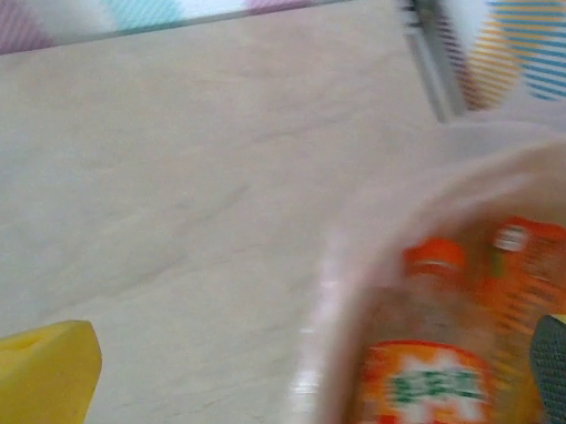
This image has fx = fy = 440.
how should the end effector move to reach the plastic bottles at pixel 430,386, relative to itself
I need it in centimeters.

4.4 centimetres right, 7.0 centimetres down, 4.3 centimetres forward

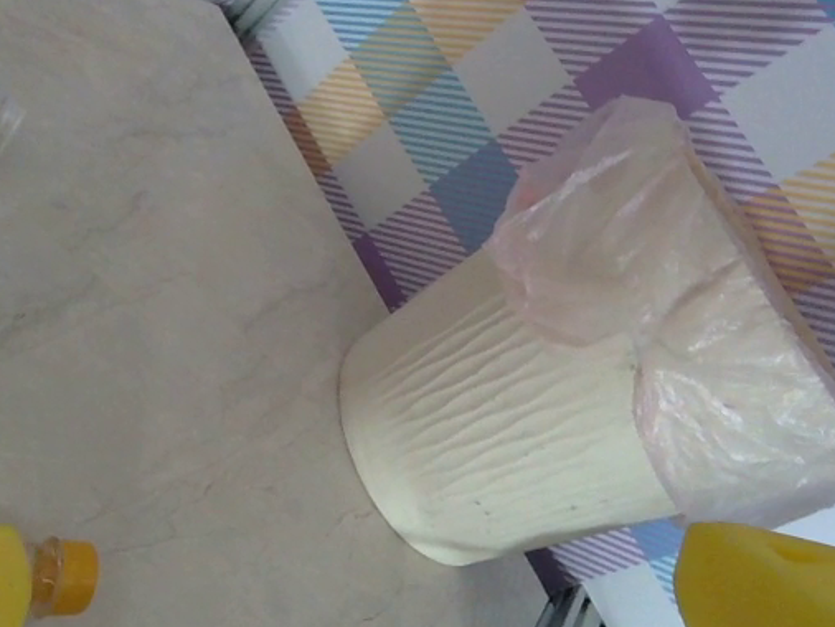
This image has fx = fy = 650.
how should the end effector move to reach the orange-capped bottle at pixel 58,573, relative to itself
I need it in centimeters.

11.7 centimetres left, 13.7 centimetres down, 12.1 centimetres forward

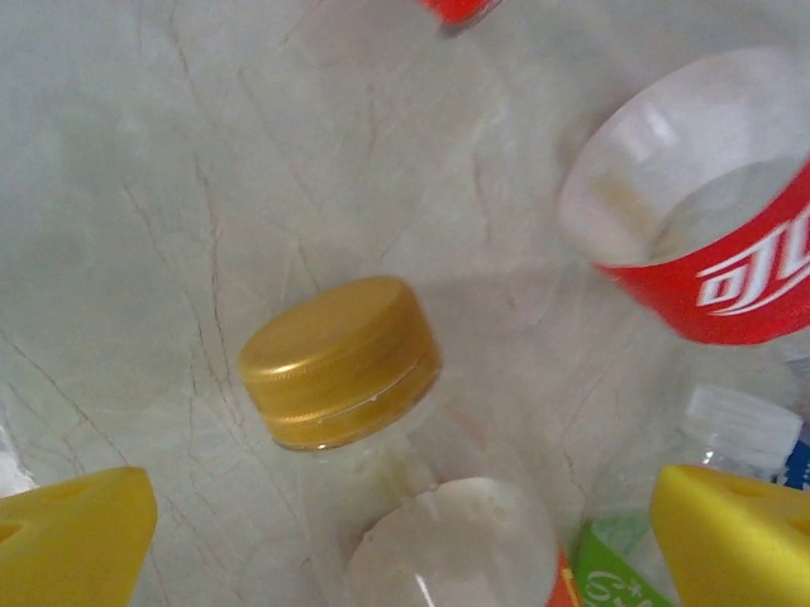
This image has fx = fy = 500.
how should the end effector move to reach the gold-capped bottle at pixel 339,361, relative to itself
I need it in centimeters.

1.1 centimetres left, 2.5 centimetres up, 0.6 centimetres forward

